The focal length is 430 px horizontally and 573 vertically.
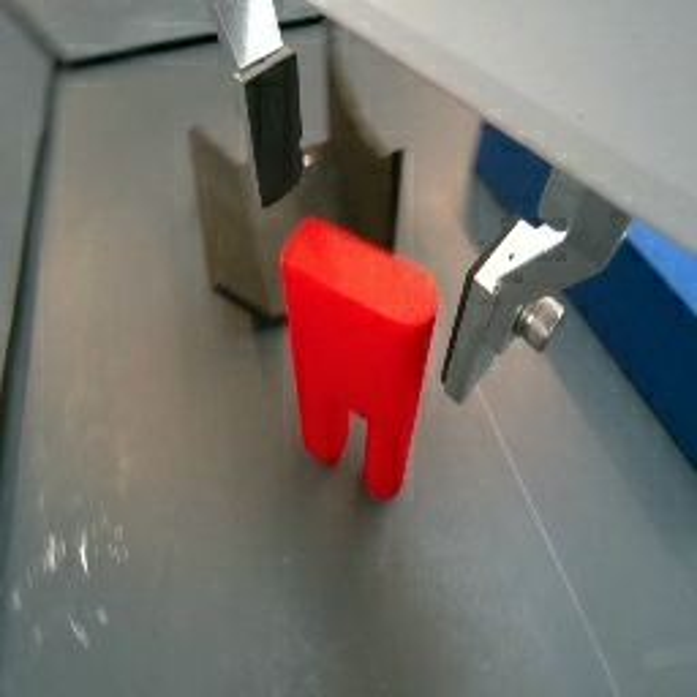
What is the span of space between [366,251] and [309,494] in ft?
0.351

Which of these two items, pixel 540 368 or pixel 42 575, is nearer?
pixel 42 575

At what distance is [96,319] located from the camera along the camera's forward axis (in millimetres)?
262

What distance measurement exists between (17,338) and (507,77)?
293 millimetres

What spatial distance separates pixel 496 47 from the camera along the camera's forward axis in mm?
70

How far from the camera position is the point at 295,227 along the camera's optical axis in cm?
28.8

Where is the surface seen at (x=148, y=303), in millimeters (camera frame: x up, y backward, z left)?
(21, -268, 122)

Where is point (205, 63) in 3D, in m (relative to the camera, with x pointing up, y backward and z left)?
(0.206, -0.406, 0.130)

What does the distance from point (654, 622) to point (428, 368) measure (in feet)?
0.434

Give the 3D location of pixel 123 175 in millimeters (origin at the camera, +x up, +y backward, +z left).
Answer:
(101, -329, 169)

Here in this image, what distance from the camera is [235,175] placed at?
30.5 centimetres

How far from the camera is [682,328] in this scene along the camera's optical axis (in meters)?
0.203

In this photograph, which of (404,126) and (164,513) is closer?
(164,513)

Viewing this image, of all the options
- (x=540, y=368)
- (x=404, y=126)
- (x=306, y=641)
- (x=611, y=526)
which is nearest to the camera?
(x=306, y=641)

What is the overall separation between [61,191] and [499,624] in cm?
36.1

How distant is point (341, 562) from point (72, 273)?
0.748 ft

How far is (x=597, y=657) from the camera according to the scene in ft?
0.579

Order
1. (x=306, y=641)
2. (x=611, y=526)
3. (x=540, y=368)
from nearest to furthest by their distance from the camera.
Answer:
(x=306, y=641), (x=611, y=526), (x=540, y=368)

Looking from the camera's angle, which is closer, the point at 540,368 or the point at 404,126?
the point at 540,368

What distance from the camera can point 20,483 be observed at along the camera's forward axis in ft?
0.703

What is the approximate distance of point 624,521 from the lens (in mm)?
202

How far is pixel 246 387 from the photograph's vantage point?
239mm

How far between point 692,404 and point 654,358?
0.91 inches
